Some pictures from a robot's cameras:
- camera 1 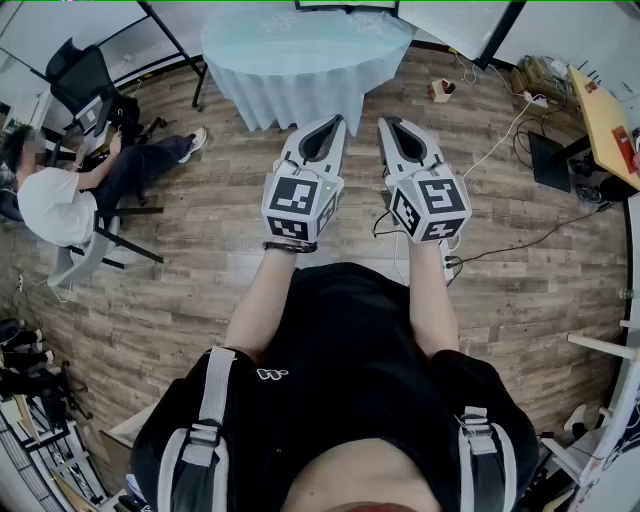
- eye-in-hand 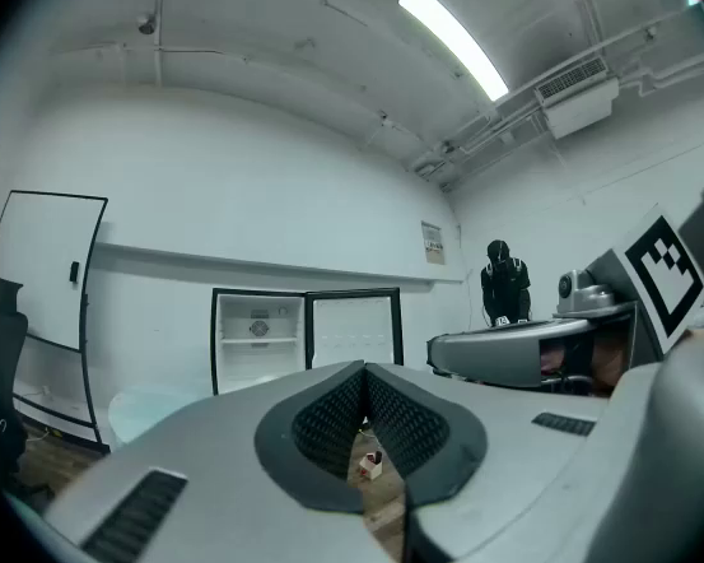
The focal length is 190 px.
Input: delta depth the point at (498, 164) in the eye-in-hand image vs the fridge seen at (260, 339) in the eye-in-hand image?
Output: approx. 1.18 m
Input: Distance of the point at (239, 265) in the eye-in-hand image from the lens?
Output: approx. 1.29 m
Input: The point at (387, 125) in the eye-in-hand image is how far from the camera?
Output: approx. 1.60 m
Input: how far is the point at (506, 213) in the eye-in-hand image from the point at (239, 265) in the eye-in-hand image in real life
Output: approx. 3.13 m
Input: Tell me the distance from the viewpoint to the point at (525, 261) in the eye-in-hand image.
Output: approx. 1.89 m
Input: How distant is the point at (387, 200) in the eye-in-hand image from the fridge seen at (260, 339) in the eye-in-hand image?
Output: approx. 1.84 m
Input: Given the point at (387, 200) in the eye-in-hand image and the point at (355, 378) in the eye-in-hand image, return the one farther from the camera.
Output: the point at (387, 200) in the eye-in-hand image
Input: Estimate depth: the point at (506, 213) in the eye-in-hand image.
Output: approx. 2.07 m
